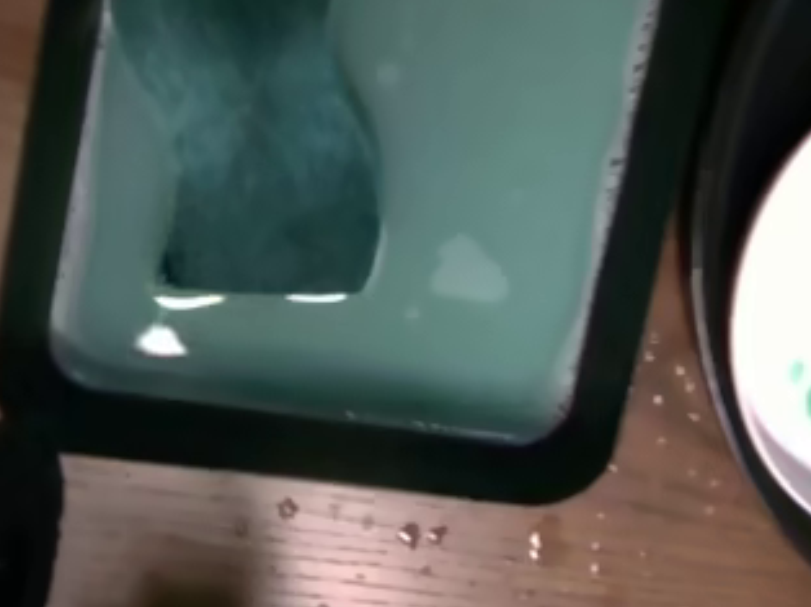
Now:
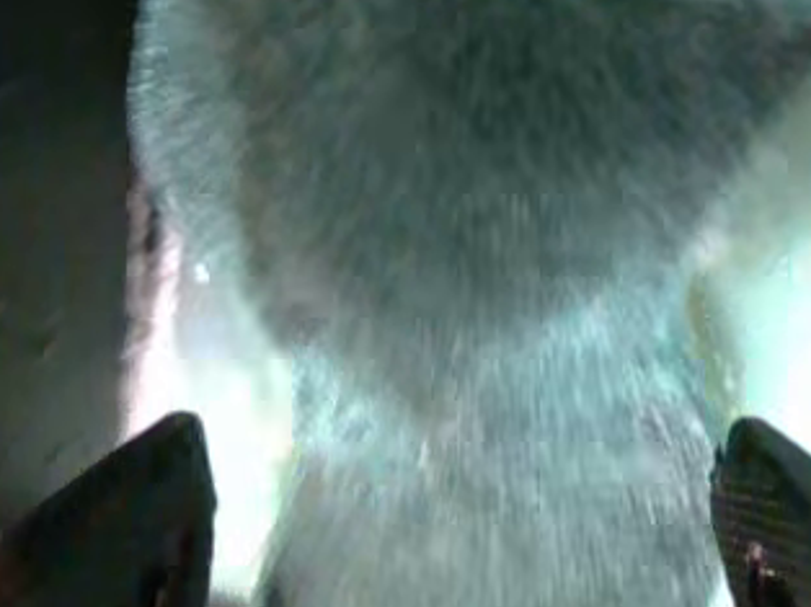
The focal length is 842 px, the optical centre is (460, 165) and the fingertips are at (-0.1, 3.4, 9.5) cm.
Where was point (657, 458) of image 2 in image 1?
[338, 135]
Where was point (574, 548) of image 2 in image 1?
[310, 179]
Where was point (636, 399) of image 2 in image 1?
[326, 108]
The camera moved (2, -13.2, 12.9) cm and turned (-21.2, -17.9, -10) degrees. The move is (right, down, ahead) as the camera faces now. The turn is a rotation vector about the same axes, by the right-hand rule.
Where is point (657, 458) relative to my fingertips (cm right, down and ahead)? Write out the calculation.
Match in image 1: (338, 135)
Lens distortion: small
Without the rotation = (338, 135) rotated by (21.2, 17.9, 10) degrees = (644, -198)
Disparity in y = -198 - 458 = -656 px
Pixels from centre = -198 - 165 = -363 px
Depth = (focal length × move down - pixels from centre × move ahead) / disparity = (842 × (-13.2) - (-363) × 12.9) / (-656) = (-11114.4 - (-4682.7)) / (-656) = -6431.7 / (-656) = 9.8 cm
Right of the camera = (x - centre x) × depth / focal length = (657 - 460) × 9.8 / 842 = 2.3 cm
Down from the camera = (y - centre y) × depth / focal length = (458 - 165) × 9.8 / 842 = 3.4 cm
Offset = (right, down, depth) - fingertips = (2.3, 3.4, 9.8) - (-0.1, 3.4, 9.5) = (2.4, 0.0, 0.3) cm
Between the fingers? maybe
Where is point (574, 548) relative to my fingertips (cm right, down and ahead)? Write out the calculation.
Match in image 1: (310, 179)
Lens distortion: small
Without the rotation = (310, 179) rotated by (21.2, 17.9, 10) degrees = (605, -150)
Disparity in y = -150 - 548 = -698 px
Pixels from centre = -150 - 165 = -315 px
Depth = (focal length × move down - pixels from centre × move ahead) / disparity = (842 × (-13.2) - (-315) × 12.9) / (-698) = (-11114.4 - (-4063.5)) / (-698) = -7050.9 / (-698) = 10.1 cm
Right of the camera = (x - centre x) × depth / focal length = (574 - 460) × 10.1 / 842 = 1.4 cm
Down from the camera = (y - centre y) × depth / focal length = (548 - 165) × 10.1 / 842 = 4.6 cm
Offset = (right, down, depth) - fingertips = (1.4, 4.6, 10.1) - (-0.1, 3.4, 9.5) = (1.5, 1.2, 0.6) cm
Between the fingers? maybe
